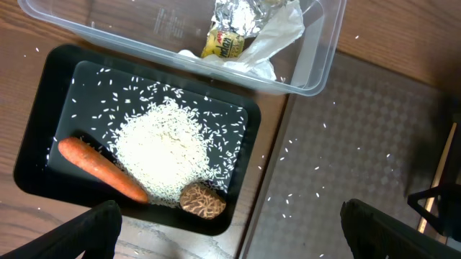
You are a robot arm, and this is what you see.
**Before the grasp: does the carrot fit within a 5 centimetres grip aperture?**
Yes.

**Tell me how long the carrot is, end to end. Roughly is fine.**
That's around 13 centimetres.

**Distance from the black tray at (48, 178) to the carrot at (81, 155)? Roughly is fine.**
Straight line: 7 centimetres.

